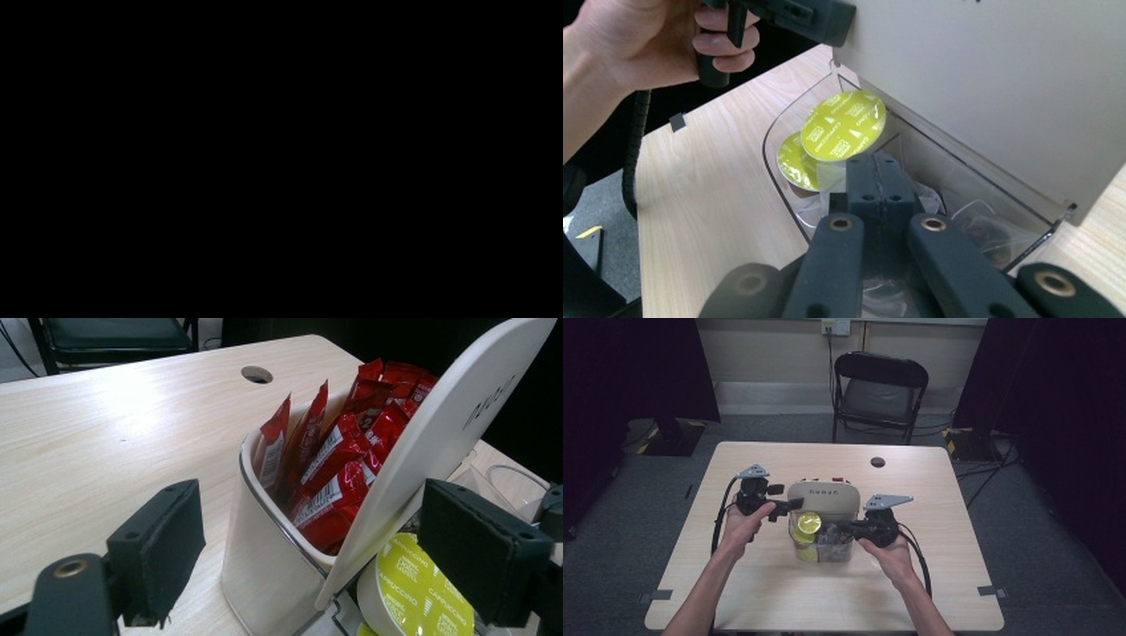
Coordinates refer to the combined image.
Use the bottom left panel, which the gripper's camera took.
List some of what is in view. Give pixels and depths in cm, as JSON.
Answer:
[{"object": "box", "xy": [265, 562], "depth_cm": 13.2}]

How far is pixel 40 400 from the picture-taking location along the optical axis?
295 mm

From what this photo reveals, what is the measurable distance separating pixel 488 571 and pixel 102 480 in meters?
0.278

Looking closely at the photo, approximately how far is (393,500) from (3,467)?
30.8 centimetres

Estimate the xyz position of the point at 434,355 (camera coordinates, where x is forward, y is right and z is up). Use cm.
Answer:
(81.0, 43.4, 34.5)

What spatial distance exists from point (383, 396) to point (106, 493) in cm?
23.1

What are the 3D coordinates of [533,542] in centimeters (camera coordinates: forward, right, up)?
(5.6, 4.9, -1.3)

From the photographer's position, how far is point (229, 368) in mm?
426

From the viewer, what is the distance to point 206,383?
0.388 metres

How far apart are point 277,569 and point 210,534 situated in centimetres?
13.4

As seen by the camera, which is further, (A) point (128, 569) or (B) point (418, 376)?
(B) point (418, 376)

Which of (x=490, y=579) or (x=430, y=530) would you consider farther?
(x=430, y=530)

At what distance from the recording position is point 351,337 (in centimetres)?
99.5

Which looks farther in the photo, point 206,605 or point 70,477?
point 70,477

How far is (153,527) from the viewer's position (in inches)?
2.65

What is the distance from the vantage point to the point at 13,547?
20.1 centimetres

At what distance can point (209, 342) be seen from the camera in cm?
166.2

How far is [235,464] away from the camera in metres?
0.305
